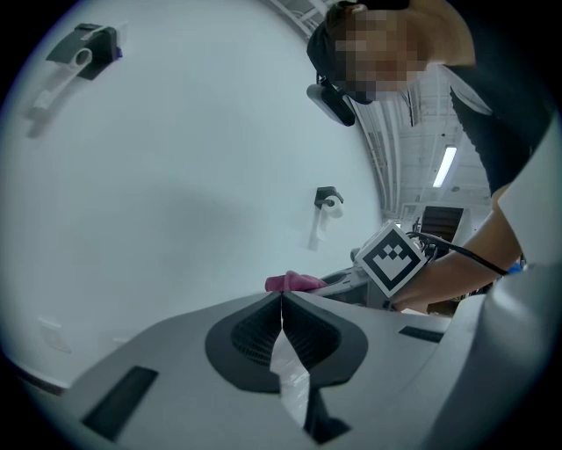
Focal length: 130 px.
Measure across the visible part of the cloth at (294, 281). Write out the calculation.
Physical size ≈ 10.5 cm
Endpoints: (265, 281), (324, 281)
Size in the image = 324 - 265 = 59 px
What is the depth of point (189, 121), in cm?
25.2
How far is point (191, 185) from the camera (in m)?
0.287
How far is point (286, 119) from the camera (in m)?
0.496
